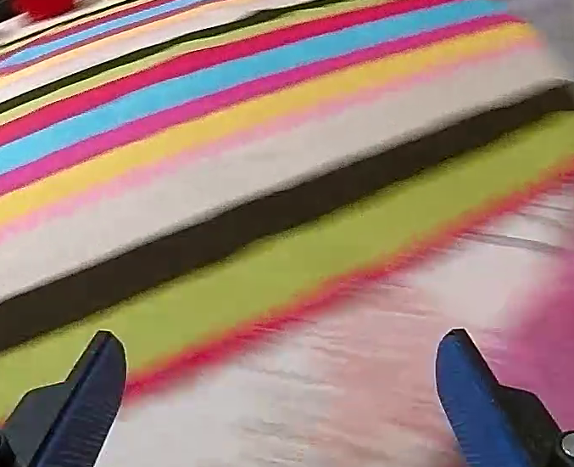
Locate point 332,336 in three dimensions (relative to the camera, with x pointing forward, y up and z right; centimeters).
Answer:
(20.5, -4.1, 1.8)

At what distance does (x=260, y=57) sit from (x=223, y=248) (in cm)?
28.5

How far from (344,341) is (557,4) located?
3.830 m

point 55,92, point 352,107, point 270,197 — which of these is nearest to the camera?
point 270,197

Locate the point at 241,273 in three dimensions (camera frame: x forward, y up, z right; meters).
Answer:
(0.243, -0.019, -0.021)

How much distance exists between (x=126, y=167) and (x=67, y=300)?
0.127 metres

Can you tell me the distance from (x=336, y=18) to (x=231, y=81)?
7.73 inches

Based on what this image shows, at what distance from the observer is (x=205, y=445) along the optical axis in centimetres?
17.3

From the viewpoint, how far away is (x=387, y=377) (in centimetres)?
18.5

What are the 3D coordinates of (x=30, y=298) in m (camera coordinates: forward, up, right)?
(0.250, -0.035, -0.134)

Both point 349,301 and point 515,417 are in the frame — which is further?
point 349,301

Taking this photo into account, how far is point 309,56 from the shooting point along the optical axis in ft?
1.536

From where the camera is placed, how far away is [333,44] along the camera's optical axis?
486mm

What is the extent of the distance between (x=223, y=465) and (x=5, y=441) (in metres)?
0.107

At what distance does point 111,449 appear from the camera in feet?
0.575

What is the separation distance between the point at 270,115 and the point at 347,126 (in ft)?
0.202

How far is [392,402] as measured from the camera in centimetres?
17.6

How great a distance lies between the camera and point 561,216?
0.237 meters

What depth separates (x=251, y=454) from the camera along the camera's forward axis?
168mm

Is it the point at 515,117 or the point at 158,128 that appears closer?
the point at 515,117

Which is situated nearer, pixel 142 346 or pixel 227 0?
pixel 142 346

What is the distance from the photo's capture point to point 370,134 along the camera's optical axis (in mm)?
329

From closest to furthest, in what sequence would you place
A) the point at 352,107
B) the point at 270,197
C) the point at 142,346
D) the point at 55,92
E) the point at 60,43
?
the point at 142,346, the point at 270,197, the point at 352,107, the point at 55,92, the point at 60,43
